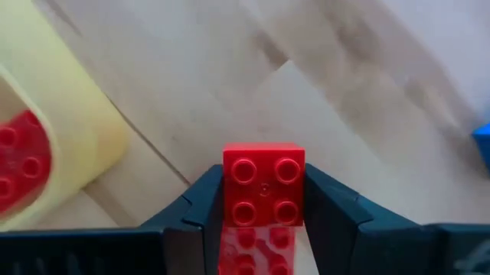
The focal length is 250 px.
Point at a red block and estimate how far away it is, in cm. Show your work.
Location: (24, 142)
Edge pixels: (25, 111), (25, 196)
Size in pixels = 196 - 111 = 85 px
Real size ≈ 3.8 cm
Depth = focal length * real size / size in pixels = 250 * 3.8 / 85 = 11.2 cm
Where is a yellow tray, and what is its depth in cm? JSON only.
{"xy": [44, 77], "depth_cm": 8.2}
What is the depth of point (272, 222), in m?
0.099
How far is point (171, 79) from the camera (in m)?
0.133
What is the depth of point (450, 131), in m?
0.139
